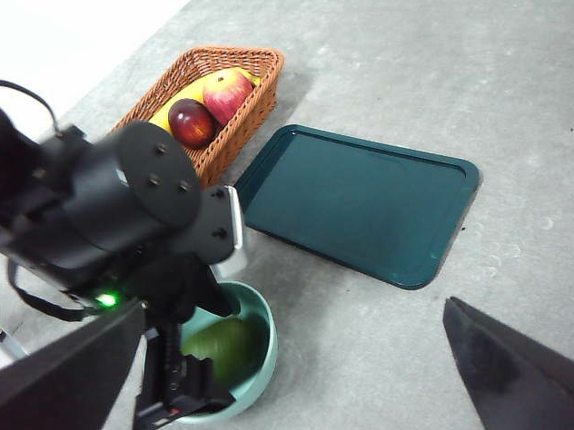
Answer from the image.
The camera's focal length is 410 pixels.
In this image, the depth of point (422, 160) is roughly 46 cm.
The vector from point (29, 321) to point (542, 323) has a length of 54 cm.
For point (542, 323) versus point (470, 190), closer to the camera is point (542, 323).
The distance from the camera to point (102, 200) is 20 cm.
Point (29, 321) is at a depth of 50 cm.
